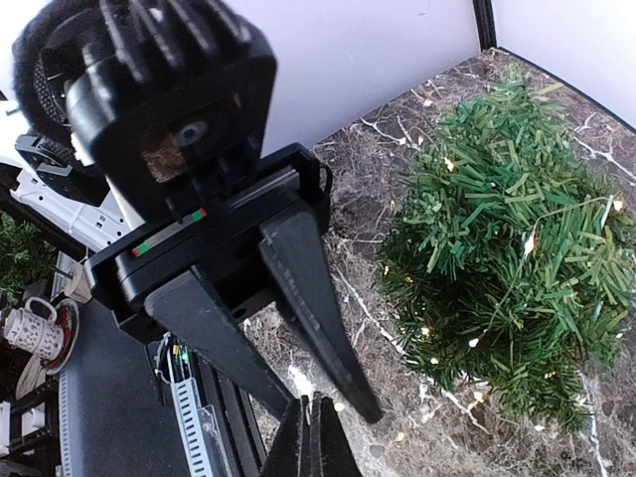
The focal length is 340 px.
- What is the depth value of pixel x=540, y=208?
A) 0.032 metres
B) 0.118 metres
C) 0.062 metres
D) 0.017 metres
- B) 0.118 metres
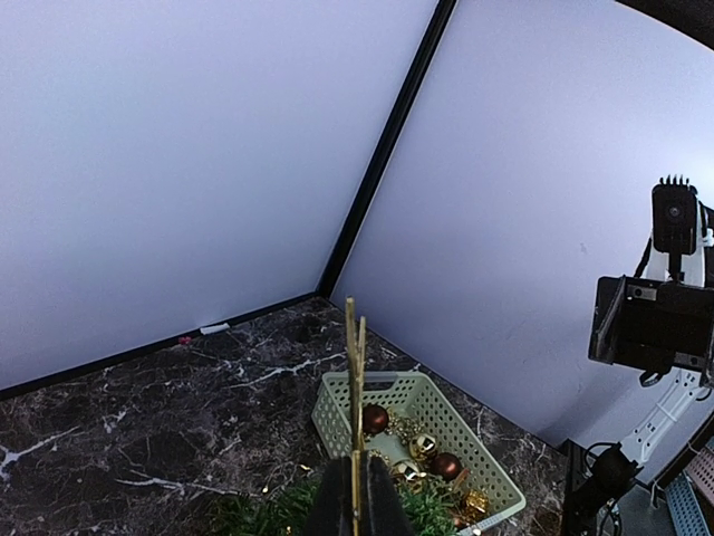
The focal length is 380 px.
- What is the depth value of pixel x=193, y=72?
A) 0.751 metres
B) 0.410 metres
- B) 0.410 metres
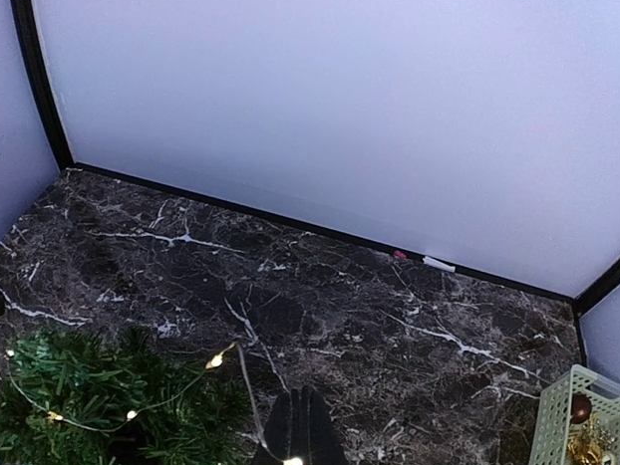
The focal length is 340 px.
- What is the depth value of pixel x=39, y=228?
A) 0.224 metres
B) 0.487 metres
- B) 0.487 metres
